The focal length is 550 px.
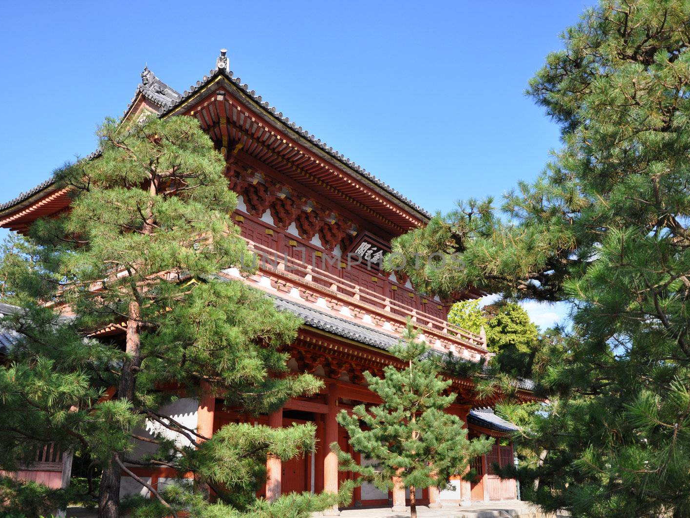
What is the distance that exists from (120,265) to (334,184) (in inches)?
248

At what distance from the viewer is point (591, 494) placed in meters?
4.28

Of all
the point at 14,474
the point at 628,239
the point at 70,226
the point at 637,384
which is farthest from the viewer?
the point at 14,474

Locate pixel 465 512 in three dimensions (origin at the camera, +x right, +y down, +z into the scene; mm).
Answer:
(2863, 6027, 13102)

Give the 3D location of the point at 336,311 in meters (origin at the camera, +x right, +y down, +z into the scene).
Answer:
(-0.18, 1.08, 11.46)

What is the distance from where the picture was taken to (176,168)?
6616 millimetres

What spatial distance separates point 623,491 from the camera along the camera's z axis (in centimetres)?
424

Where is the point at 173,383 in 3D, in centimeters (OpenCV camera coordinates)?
(-279, 202, 899)

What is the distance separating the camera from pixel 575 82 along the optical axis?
7.87m

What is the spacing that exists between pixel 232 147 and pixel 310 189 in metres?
2.41

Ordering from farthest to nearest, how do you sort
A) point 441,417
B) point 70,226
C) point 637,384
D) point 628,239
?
point 441,417 → point 70,226 → point 637,384 → point 628,239

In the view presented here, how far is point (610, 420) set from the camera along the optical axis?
457 cm

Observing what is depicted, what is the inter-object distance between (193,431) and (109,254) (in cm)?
213

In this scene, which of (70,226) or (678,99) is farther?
(70,226)

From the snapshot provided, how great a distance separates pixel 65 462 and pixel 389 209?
8.14 m

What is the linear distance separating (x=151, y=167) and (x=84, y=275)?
1.58 metres

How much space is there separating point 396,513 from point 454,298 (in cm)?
472

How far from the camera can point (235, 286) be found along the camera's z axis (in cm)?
608

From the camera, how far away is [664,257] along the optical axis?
3538mm

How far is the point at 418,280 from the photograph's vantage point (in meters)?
7.34

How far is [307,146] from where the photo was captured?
1045cm

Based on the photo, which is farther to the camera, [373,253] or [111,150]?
[373,253]

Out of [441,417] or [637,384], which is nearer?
[637,384]
